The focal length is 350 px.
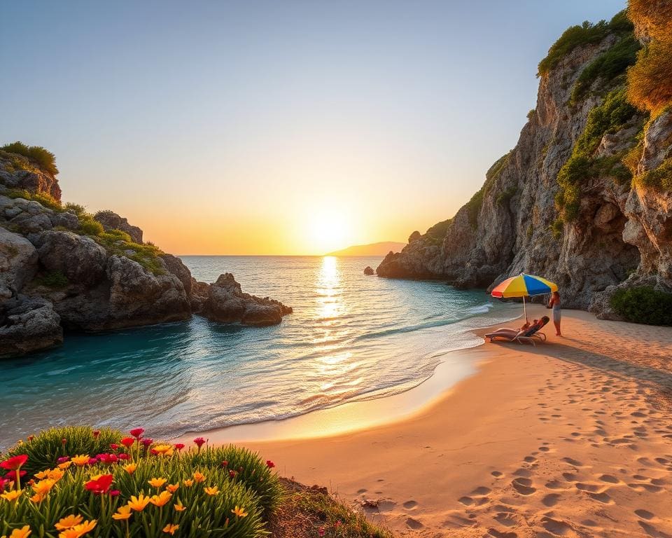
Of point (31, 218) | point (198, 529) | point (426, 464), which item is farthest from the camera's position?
point (31, 218)

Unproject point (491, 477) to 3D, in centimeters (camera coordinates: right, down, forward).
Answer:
(230, 307, 512)

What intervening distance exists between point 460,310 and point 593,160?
14.3 m

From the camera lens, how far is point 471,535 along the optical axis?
3904 millimetres

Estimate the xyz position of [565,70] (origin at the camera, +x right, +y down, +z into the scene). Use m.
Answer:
(22.65, -19.55, 34.19)

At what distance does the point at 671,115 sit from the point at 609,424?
1694 centimetres

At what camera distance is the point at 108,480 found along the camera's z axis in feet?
7.44

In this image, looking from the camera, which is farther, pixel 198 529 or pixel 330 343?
pixel 330 343

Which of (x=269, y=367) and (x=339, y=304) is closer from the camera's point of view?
(x=269, y=367)

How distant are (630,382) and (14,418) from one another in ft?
55.9

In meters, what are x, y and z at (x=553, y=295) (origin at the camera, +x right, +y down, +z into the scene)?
(10.08, 1.22, 16.09)

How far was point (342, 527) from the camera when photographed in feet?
12.0

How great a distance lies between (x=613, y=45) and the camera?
97.5 ft

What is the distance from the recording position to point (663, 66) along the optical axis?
1456cm

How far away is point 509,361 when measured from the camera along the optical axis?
42.4 ft

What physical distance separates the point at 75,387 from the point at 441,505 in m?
13.3

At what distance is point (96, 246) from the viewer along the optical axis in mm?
23859

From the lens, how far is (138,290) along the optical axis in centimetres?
2409

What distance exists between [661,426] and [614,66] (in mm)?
31312

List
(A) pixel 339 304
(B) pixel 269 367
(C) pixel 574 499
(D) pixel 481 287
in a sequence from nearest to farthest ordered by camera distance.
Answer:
(C) pixel 574 499, (B) pixel 269 367, (A) pixel 339 304, (D) pixel 481 287

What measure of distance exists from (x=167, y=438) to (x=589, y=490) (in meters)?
8.43

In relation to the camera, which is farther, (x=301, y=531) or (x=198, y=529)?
(x=301, y=531)

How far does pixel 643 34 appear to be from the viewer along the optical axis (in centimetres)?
1853
